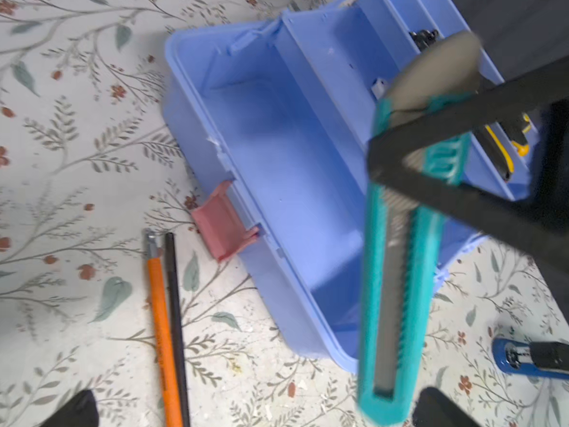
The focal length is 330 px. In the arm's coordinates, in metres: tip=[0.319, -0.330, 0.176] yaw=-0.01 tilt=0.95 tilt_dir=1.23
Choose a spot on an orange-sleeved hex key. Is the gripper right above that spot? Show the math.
Orange-sleeved hex key: pixel (166, 357)
Where the gripper would land: (162, 389)
Error right in the picture ≈ 0.001 m
Error up in the picture ≈ 0.019 m
Picture right, in the arm's axes = (cos(yaw), sin(yaw)) = (cos(-0.01), sin(-0.01)) = (1.000, -0.010)
Picture up, in the arm's axes = (-sin(yaw), cos(yaw)) = (0.010, 1.000)
Move = error right × picture right + error up × picture up = 0.001 × (1.000, -0.010) + 0.019 × (0.010, 1.000) = (0.001, 0.019) m
Goal = tip + move = (0.319, -0.330) + (0.001, 0.019) = (0.320, -0.311) m
Distance to move = √(0.001² + 0.019²) = 0.019 m
Lined up (within 0.02 m)? 0.019 < 0.02, so yes
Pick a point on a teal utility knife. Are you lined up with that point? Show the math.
Teal utility knife: pixel (394, 282)
Where the gripper would land: (162, 389)
Error right in the picture ≈ 0.068 m
Error up in the picture ≈ 0.041 m
Picture right, in the arm's axes = (cos(yaw), sin(yaw)) = (cos(-0.01), sin(-0.01)) = (1.000, -0.010)
Picture up, in the arm's axes = (-sin(yaw), cos(yaw)) = (0.010, 1.000)
Move = error right × picture right + error up × picture up = 0.068 × (1.000, -0.010) + 0.041 × (0.010, 1.000) = (0.068, 0.040) m
Goal = tip + move = (0.319, -0.330) + (0.068, 0.040) = (0.387, -0.290) m
Distance to move = √(0.068² + 0.040²) = 0.079 m
Lined up (within 0.02 m)? 0.079 ≥ 0.02, so no
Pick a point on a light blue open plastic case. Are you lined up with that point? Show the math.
Light blue open plastic case: pixel (274, 157)
Where the gripper would land: (162, 389)
Error right in the picture ≈ 0.093 m
Error up in the picture ≈ 0.200 m
Picture right, in the arm's axes = (cos(yaw), sin(yaw)) = (cos(-0.01), sin(-0.01)) = (1.000, -0.010)
Picture up, in the arm's axes = (-sin(yaw), cos(yaw)) = (0.010, 1.000)
Move = error right × picture right + error up × picture up = 0.093 × (1.000, -0.010) + 0.200 × (0.010, 1.000) = (0.095, 0.199) m
Goal = tip + move = (0.319, -0.330) + (0.095, 0.199) = (0.414, -0.131) m
Distance to move = √(0.095² + 0.199²) = 0.221 m
Lined up (within 0.02 m)? 0.221 ≥ 0.02, so no
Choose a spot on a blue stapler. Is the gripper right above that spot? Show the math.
Blue stapler: pixel (543, 357)
Where the gripper would land: (162, 389)
Error right in the picture ≈ 0.395 m
Error up in the picture ≈ 0.019 m
Picture right, in the arm's axes = (cos(yaw), sin(yaw)) = (cos(-0.01), sin(-0.01)) = (1.000, -0.010)
Picture up, in the arm's axes = (-sin(yaw), cos(yaw)) = (0.010, 1.000)
Move = error right × picture right + error up × picture up = 0.395 × (1.000, -0.010) + 0.019 × (0.010, 1.000) = (0.395, 0.015) m
Goal = tip + move = (0.319, -0.330) + (0.395, 0.015) = (0.714, -0.315) m
Distance to move = √(0.395² + 0.015²) = 0.395 m
Lined up (within 0.02 m)? 0.395 ≥ 0.02, so no
